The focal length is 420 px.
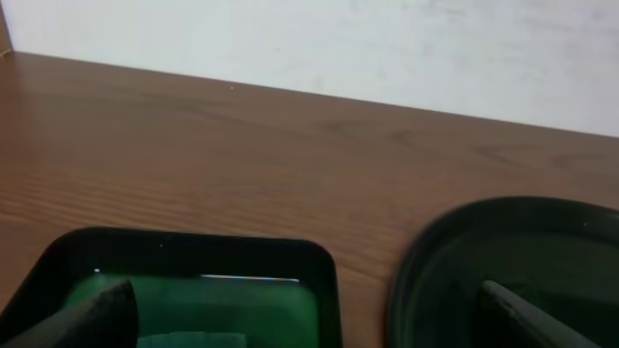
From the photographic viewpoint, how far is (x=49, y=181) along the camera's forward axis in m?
0.389

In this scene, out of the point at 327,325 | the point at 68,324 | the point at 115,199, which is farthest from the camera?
the point at 115,199

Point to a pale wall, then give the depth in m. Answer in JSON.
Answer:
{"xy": [339, 3], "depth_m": 0.535}

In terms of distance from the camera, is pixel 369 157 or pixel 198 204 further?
pixel 369 157

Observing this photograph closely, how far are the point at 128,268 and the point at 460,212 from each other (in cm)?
27.1

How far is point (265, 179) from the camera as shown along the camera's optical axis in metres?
0.427

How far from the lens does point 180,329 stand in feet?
0.897

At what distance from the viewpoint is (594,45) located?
1.743 ft

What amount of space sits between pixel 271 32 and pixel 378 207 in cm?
30.4

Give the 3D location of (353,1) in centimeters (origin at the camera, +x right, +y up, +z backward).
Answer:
(5.7, 22.5, -53.3)

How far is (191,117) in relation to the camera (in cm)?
52.0

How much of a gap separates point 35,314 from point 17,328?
0.053 ft

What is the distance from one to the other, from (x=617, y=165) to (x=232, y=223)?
0.494 metres

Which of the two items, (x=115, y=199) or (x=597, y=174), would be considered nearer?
(x=115, y=199)

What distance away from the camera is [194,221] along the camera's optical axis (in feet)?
1.199

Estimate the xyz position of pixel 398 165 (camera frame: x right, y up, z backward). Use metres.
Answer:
(0.101, 0.011, -0.477)

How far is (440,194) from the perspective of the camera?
17.17 inches

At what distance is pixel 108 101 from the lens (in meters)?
0.535
